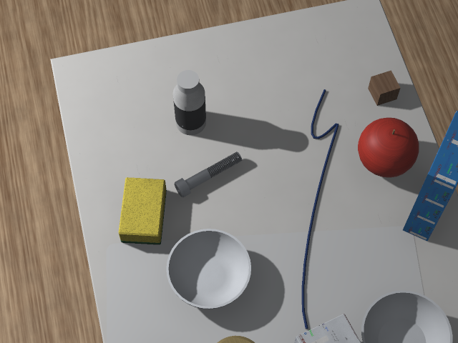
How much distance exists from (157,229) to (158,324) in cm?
12.5

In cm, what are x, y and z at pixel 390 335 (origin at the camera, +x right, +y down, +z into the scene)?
(20.9, 21.3, 115.3)

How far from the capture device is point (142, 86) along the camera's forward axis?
52.34 inches

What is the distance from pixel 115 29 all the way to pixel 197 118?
3.820 feet

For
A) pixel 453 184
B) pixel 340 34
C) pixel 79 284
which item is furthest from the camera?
pixel 79 284

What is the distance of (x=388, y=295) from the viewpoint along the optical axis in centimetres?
114.3

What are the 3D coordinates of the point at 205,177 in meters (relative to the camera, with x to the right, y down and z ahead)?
(-0.032, 0.008, 1.241)

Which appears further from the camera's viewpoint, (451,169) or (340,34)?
(340,34)

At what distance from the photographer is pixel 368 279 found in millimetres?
1191

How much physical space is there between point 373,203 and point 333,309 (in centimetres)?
16.8

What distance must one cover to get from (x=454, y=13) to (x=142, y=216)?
1.462 m

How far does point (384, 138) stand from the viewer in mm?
1203

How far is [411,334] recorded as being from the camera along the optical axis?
1.153 meters

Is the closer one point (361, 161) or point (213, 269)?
point (213, 269)

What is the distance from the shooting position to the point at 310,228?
122.1 centimetres

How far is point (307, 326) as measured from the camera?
1159 millimetres

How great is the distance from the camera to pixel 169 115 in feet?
4.287
